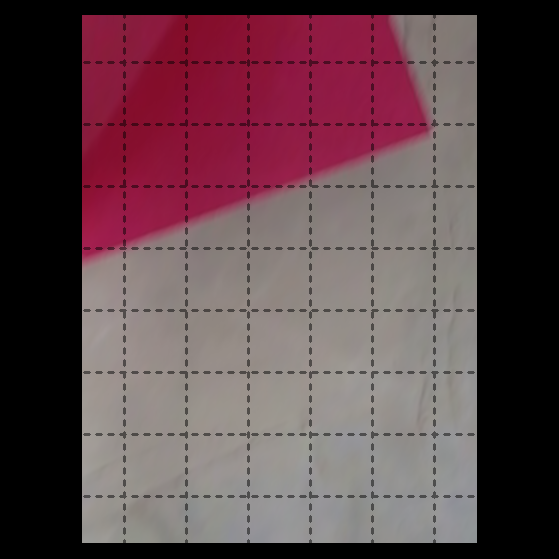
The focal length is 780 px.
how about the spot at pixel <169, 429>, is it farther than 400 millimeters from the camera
no
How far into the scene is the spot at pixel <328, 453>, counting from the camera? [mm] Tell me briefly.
Close to 173 millimeters.
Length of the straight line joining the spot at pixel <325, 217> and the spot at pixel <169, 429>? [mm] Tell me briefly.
Approximately 56 millimeters.
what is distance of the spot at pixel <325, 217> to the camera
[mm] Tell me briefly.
Estimated at 154 millimeters.
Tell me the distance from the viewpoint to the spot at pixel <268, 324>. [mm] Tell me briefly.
Close to 162 millimeters.
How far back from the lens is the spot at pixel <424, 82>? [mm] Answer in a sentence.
The spot at pixel <424, 82> sits about 145 millimeters away.
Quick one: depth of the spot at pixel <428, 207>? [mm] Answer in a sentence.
Its depth is about 154 millimeters.
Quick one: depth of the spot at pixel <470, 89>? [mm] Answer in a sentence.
Its depth is about 146 millimeters.
